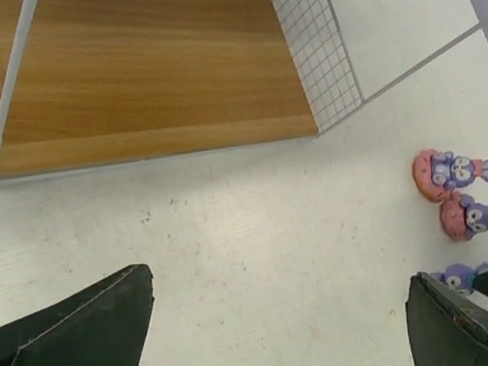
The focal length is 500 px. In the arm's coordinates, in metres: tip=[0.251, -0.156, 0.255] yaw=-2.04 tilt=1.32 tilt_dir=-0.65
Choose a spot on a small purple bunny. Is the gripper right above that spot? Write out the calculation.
Small purple bunny: pixel (459, 277)
Going straight down, the gripper lands at: (84, 353)
Error right in the image ≈ 0.344 m
Error up in the image ≈ 0.100 m
Image right, in the arm's axes = (cos(yaw), sin(yaw)) = (cos(-2.04), sin(-2.04)) = (-0.452, -0.892)
Image up, in the arm's axes = (-sin(yaw), cos(yaw)) = (0.892, -0.452)
Move = error right × image right + error up × image up = 0.344 × (-0.452, -0.892) + 0.100 × (0.892, -0.452) = (-0.066, -0.352) m
Target = tip + move = (0.251, -0.156) + (-0.066, -0.352) = (0.185, -0.508) m
Distance to move = √((-0.066)² + (-0.352)²) = 0.358 m
Lined up (within 0.02 m)? 0.358 ≥ 0.02, so no
